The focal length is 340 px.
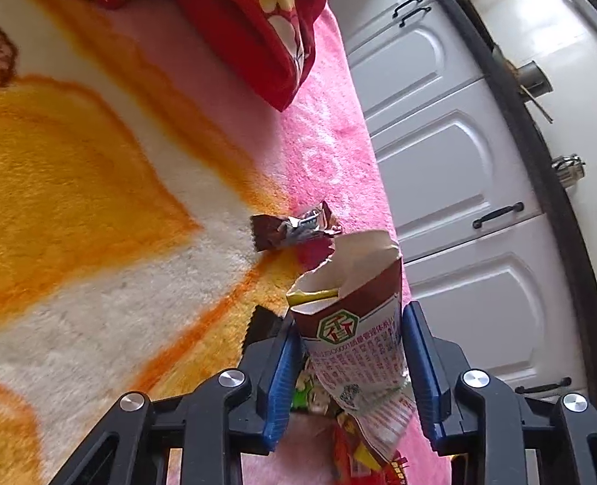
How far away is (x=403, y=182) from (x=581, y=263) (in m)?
0.508

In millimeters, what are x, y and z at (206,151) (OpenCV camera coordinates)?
(-57, -54, 195)

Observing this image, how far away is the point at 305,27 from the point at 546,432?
274 millimetres

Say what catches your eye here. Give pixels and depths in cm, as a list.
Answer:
- torn carton [359, 325]: 10.2 cm

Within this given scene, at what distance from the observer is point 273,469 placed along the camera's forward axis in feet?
0.505

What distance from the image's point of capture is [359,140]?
1.116ft

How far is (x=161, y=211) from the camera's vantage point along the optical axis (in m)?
0.164

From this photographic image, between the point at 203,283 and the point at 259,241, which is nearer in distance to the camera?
the point at 203,283

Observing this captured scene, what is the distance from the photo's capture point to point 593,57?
82.8 centimetres

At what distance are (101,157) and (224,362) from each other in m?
0.120

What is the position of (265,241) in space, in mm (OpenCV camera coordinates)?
(-20, -1, 209)

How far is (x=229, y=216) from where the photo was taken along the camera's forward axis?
0.195 metres

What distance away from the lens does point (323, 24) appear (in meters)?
0.384

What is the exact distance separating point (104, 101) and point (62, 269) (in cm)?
9.2

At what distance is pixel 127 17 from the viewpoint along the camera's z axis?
17.0 centimetres

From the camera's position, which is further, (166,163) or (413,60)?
(413,60)

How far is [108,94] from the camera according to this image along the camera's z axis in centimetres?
15.3

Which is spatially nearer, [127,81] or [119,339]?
[119,339]
